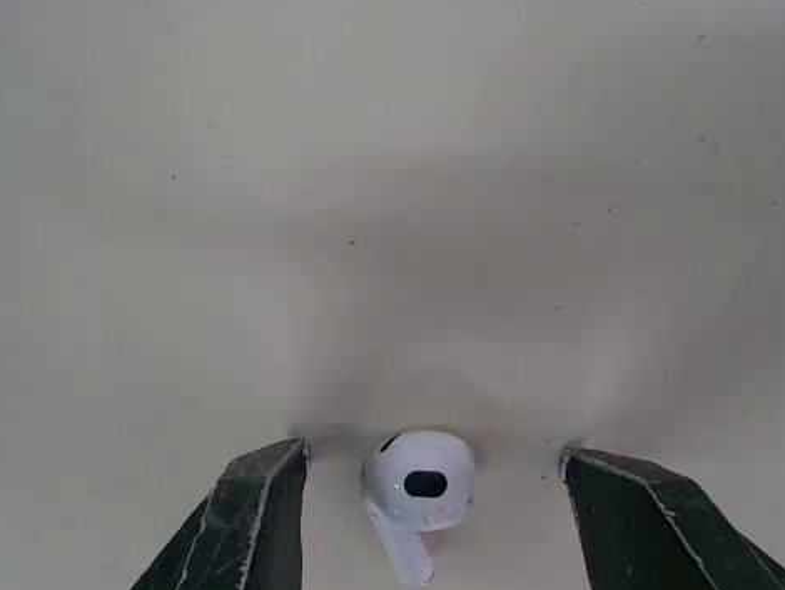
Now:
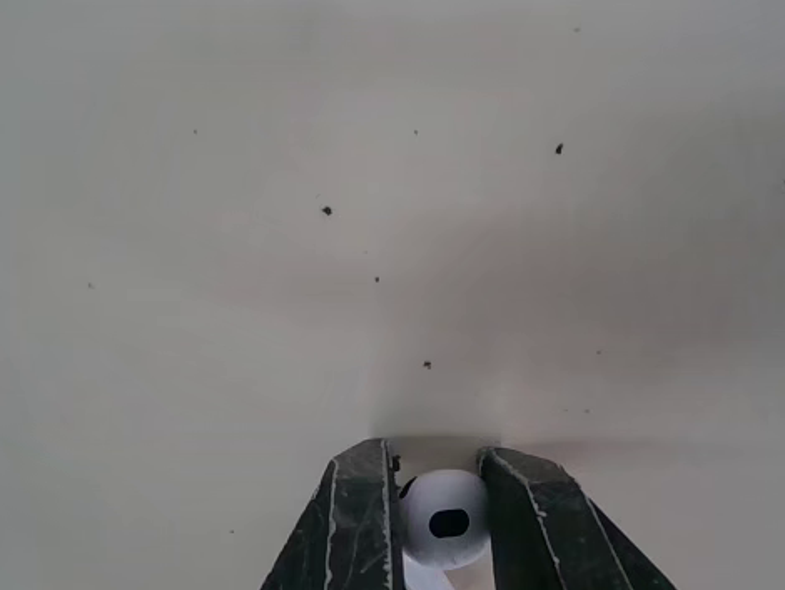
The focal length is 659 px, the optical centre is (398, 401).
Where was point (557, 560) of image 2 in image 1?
on the gripper
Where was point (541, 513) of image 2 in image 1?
on the gripper
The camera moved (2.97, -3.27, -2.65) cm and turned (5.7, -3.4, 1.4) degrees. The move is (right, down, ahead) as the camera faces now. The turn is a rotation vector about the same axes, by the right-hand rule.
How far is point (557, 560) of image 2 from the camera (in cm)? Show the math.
In image 1: it moves with the camera, so can't triangulate
Estimated depth: about 6.8 cm
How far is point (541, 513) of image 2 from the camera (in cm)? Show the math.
In image 1: it moves with the camera, so can't triangulate
Estimated depth: about 7.5 cm
